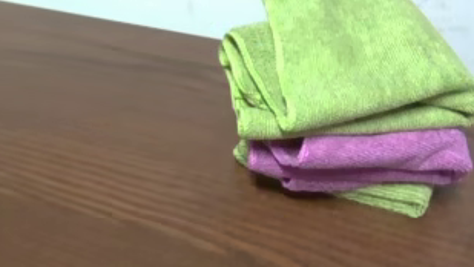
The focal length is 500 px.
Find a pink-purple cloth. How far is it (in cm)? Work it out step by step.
Location: (321, 163)
Edges: (250, 167), (468, 156)
Span in the image = sqrt((468 - 250)^2 + (167 - 156)^2) = 218 px
Actual span ≈ 14.6 cm
Depth = focal length * actual span / span in the image = 500 * 14.6 / 218 = 33.5 cm
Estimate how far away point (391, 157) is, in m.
0.327
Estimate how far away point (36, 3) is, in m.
0.720
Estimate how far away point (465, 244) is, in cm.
35.1
